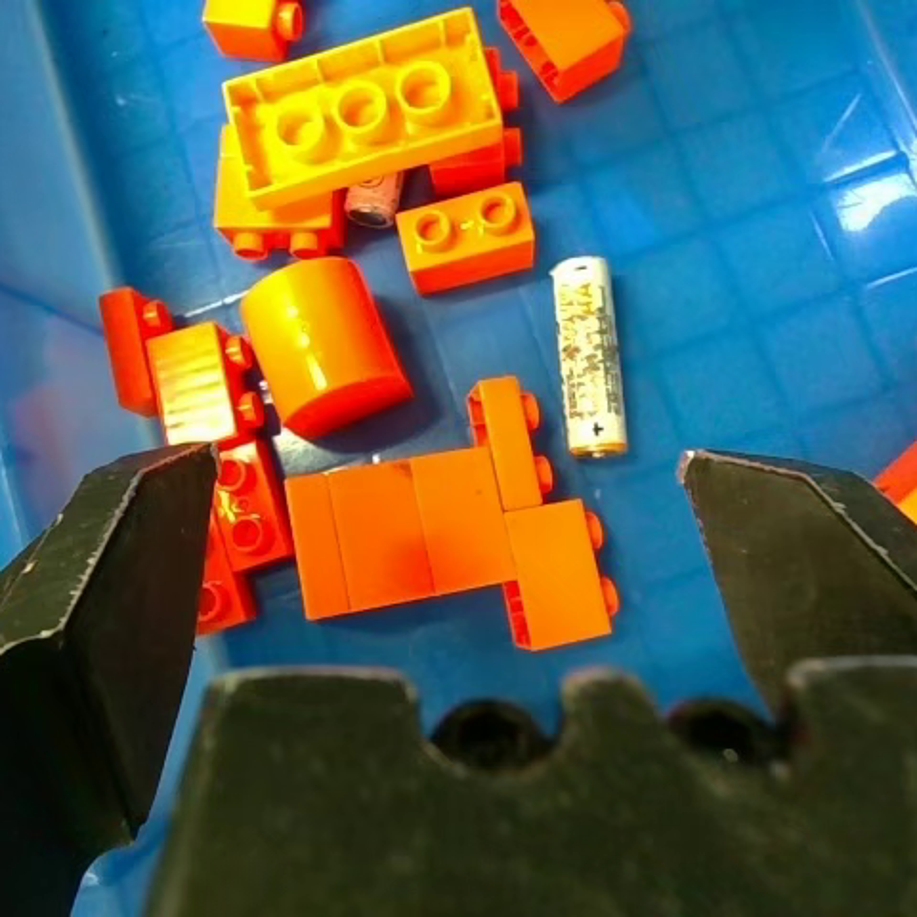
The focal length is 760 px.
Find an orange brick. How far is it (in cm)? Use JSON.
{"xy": [474, 237], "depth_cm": 16.3}
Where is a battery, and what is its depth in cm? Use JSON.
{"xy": [593, 392], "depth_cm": 15.7}
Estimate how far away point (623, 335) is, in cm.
17.0
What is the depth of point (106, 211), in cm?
19.3
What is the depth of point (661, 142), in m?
0.178
